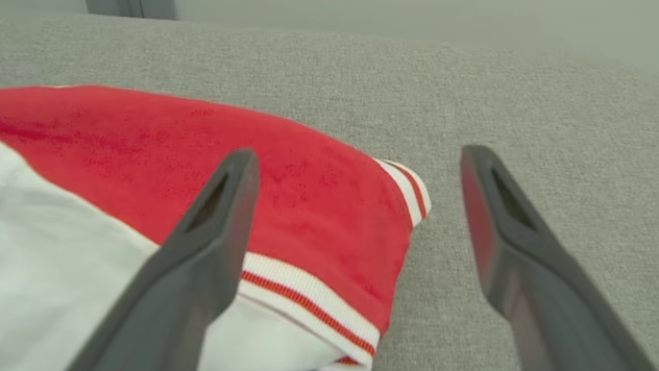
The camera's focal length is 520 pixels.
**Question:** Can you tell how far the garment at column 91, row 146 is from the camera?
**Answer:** 0.189 m

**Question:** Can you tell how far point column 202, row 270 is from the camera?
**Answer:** 0.083 m

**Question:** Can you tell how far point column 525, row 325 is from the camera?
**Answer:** 0.079 m

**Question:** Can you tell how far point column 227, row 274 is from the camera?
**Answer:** 0.089 m

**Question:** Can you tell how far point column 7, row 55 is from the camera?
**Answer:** 0.305 m

